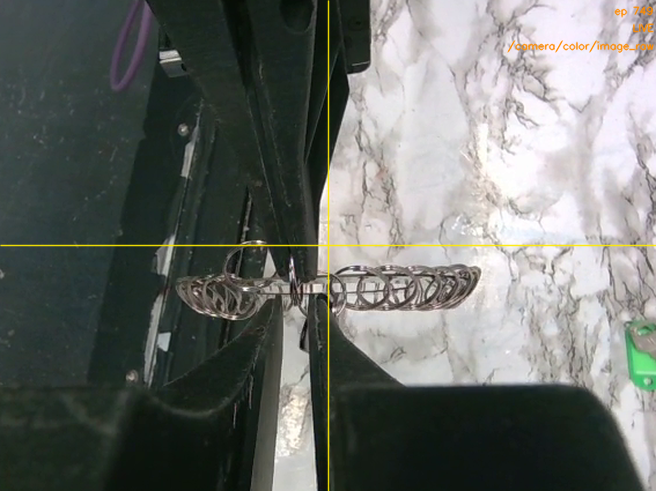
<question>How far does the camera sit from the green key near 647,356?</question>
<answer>approximately 13.0 inches</answer>
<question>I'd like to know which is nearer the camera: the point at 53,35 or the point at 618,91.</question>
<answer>the point at 618,91</answer>
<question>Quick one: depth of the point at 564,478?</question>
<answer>approximately 1.2 inches</answer>
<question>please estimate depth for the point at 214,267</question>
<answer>approximately 16.2 inches</answer>
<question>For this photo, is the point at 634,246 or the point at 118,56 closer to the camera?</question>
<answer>the point at 634,246</answer>
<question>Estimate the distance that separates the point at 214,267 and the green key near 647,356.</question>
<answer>approximately 13.7 inches</answer>
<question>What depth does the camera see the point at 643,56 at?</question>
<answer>approximately 15.1 inches</answer>
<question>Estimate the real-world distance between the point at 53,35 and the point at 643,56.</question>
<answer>approximately 23.5 inches</answer>
